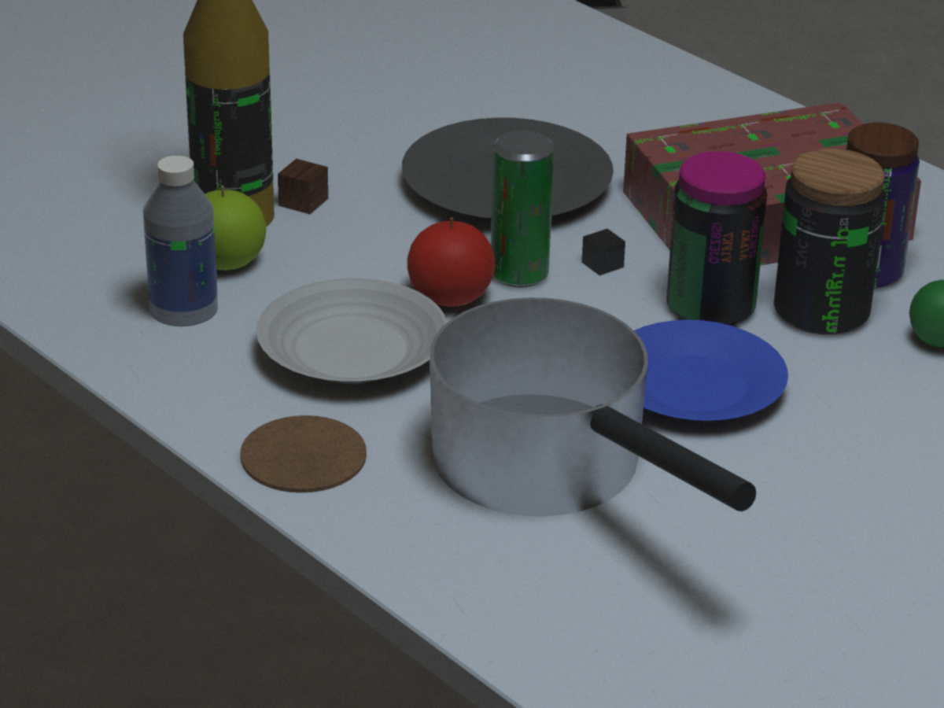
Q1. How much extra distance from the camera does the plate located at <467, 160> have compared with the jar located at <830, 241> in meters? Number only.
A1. 0.3

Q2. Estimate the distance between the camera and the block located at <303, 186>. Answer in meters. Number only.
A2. 2.2

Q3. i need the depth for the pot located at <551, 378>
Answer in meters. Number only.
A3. 1.9

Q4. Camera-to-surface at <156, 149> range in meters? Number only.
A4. 2.3

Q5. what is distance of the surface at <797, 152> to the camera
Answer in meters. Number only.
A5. 2.2

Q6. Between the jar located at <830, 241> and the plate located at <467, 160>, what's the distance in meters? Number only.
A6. 0.4

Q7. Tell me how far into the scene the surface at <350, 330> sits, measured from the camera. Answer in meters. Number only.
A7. 2.0

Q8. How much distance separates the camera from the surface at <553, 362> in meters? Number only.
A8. 1.9

